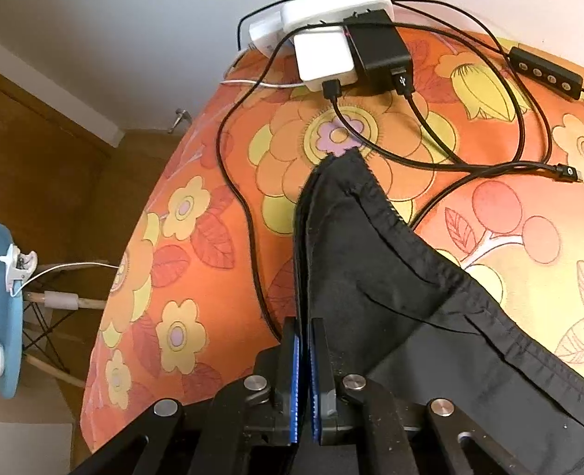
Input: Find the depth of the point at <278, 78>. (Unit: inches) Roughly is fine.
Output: Maybe 10 inches.
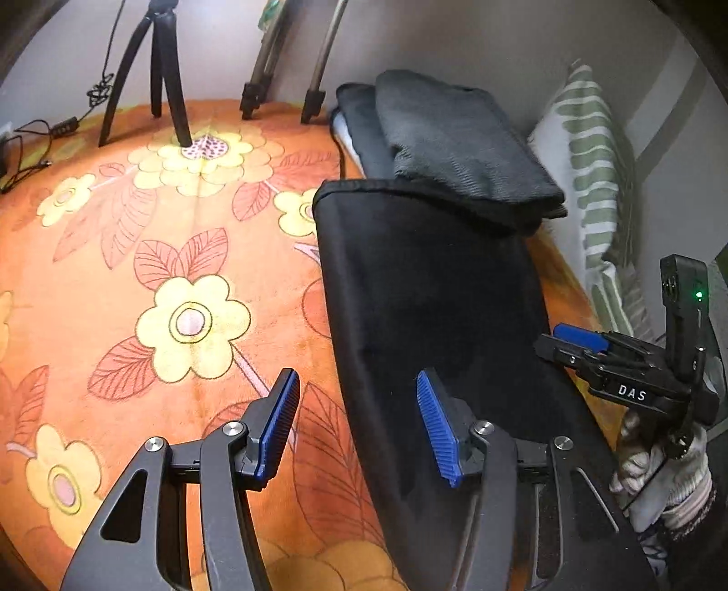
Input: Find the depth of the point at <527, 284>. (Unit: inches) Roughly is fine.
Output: Maybe 8 inches.
